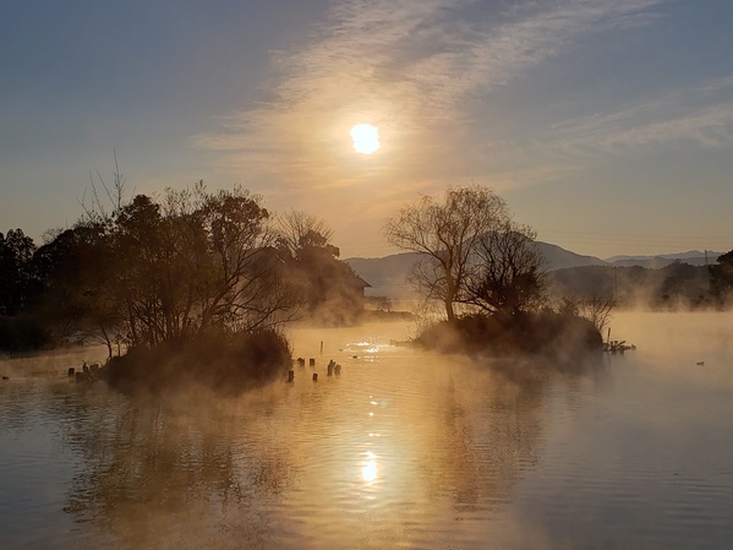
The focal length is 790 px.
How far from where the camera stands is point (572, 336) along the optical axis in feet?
135

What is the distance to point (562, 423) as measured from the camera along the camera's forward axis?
1914 centimetres

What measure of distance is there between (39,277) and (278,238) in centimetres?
2205

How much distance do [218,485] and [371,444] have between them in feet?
13.7

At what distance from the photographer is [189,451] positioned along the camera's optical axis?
53.0 feet

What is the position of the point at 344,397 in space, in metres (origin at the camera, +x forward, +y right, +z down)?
(24.18, -0.67, 3.73)

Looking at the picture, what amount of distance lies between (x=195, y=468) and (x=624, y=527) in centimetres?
770

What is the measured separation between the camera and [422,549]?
31.7 feet

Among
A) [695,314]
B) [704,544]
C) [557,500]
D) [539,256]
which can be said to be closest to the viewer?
[704,544]

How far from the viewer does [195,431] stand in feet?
60.6

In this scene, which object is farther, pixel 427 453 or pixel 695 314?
pixel 695 314

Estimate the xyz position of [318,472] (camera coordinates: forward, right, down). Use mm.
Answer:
(13975, -840, 3474)

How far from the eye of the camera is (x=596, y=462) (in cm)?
1460

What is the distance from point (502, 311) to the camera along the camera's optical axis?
4165 cm

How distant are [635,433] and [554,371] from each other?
14.3m

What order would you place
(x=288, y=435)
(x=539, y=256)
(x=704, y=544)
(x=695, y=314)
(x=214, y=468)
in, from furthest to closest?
(x=695, y=314)
(x=539, y=256)
(x=288, y=435)
(x=214, y=468)
(x=704, y=544)

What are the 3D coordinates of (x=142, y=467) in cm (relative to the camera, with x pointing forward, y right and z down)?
(1472, -414, 355)

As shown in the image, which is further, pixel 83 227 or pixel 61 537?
pixel 83 227

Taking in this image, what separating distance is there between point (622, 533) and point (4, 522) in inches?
333

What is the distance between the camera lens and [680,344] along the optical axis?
42288 mm

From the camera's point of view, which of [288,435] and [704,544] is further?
[288,435]

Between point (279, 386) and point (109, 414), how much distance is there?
23.8 feet

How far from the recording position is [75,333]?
1855 inches
